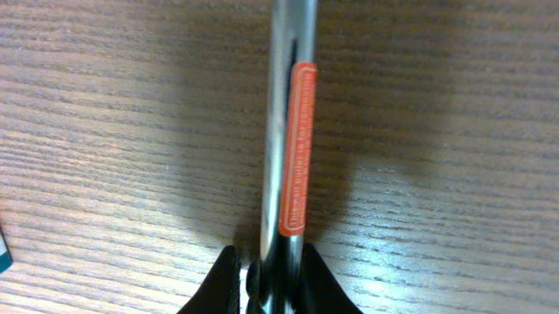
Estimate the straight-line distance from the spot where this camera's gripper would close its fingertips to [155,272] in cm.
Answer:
5.0

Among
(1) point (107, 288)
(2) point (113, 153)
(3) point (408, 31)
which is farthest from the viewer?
(1) point (107, 288)

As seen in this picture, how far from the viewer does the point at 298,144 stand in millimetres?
64

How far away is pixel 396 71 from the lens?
7.6 cm

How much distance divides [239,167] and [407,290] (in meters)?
0.07

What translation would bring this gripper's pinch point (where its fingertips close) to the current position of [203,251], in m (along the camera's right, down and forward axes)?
(-0.027, 0.000, 0.007)

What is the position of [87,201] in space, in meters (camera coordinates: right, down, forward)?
(-0.069, 0.016, 0.101)

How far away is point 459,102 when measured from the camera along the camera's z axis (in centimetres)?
7.7

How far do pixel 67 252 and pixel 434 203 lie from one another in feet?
0.44

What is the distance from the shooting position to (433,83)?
76 mm

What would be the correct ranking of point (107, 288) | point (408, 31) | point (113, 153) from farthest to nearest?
point (107, 288), point (113, 153), point (408, 31)

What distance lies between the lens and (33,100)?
0.09 m

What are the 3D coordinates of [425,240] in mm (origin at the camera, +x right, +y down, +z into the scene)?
(47, 27, 91)

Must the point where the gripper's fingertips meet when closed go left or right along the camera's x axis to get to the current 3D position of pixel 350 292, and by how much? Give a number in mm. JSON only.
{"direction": "right", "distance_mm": 26}

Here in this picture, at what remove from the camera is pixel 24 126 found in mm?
94

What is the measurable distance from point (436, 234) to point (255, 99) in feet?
0.23

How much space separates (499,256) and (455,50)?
6.7 centimetres

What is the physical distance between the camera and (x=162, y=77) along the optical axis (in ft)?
0.27

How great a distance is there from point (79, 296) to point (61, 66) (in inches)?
3.67

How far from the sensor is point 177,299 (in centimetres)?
11.1

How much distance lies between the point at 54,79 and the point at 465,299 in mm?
154

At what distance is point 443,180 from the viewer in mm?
84

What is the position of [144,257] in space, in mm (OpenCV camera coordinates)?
(-52, 38, 106)

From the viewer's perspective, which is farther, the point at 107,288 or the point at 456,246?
the point at 107,288

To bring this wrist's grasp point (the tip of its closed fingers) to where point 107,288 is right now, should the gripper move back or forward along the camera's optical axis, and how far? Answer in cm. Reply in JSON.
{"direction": "forward", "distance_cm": 1.9}

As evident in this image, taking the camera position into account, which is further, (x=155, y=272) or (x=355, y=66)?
(x=155, y=272)
